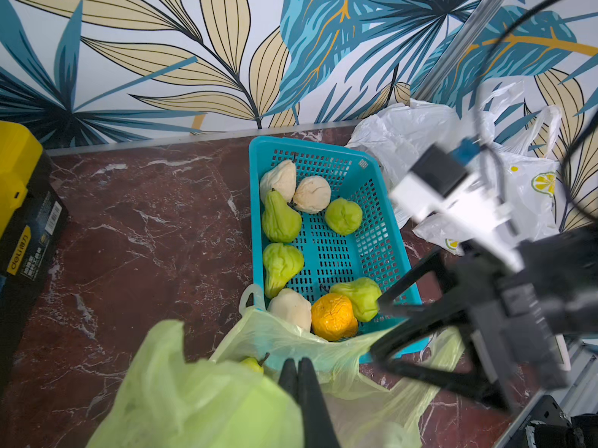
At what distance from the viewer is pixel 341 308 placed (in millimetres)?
408

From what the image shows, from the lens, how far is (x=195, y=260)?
0.428 metres

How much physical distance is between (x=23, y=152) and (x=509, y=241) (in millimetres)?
465

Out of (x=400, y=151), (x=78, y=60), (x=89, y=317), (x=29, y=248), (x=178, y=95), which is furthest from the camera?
(x=400, y=151)

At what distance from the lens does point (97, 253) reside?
0.386 m

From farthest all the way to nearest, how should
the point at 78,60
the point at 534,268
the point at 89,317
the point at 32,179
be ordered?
the point at 78,60 > the point at 89,317 > the point at 32,179 > the point at 534,268

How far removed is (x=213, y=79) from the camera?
48.7 cm

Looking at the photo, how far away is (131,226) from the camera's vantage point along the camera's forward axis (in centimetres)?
42.0

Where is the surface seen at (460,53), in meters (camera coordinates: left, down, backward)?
(-0.448, -0.443, -0.711)

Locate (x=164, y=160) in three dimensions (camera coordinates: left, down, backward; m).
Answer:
(0.262, -0.116, -0.495)

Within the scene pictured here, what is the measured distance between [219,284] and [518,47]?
838 millimetres

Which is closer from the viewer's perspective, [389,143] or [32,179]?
[32,179]

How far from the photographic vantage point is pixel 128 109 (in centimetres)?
45.8

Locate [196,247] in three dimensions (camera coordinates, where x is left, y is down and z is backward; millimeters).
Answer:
(176, 38, -438)

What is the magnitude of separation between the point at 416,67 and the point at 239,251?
69.1 centimetres

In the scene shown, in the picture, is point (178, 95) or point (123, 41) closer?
point (123, 41)

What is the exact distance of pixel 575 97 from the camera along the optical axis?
0.548m

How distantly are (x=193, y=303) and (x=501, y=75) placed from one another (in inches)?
33.90

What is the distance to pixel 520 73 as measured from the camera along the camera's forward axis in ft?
2.022

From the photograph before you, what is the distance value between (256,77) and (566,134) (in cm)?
69.1

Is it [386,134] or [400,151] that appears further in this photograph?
[386,134]

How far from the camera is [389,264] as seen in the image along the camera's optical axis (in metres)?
0.465

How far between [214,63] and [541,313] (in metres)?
0.540
